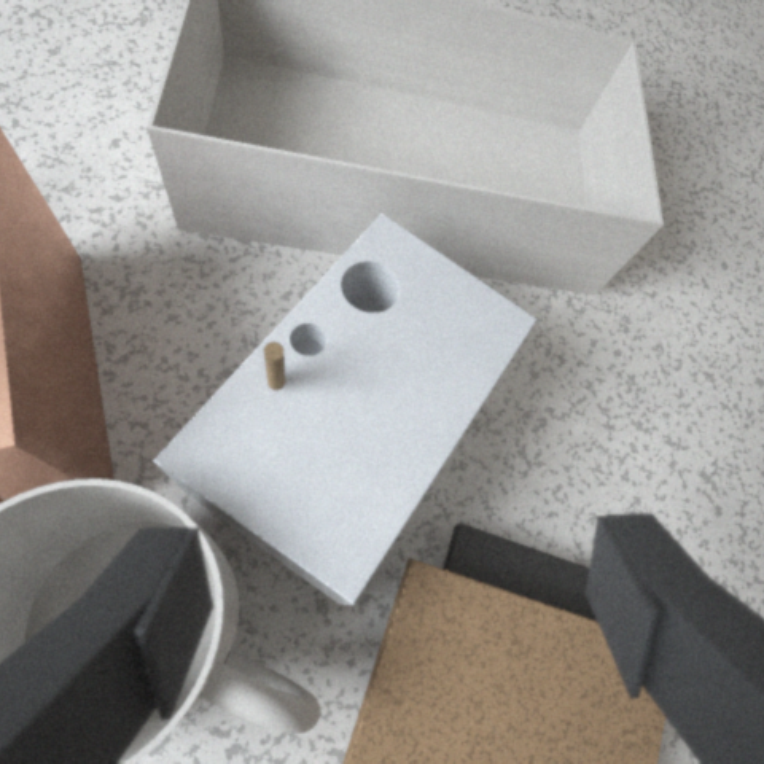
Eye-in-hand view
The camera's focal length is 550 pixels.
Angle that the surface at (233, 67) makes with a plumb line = 90°
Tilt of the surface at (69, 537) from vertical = 2°
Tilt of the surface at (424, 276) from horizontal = 0°
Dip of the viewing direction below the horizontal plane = 67°
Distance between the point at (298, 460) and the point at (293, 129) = 22 cm
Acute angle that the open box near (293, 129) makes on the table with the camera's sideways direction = 4°
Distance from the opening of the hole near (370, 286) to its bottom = 3 cm
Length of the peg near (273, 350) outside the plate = 3 cm
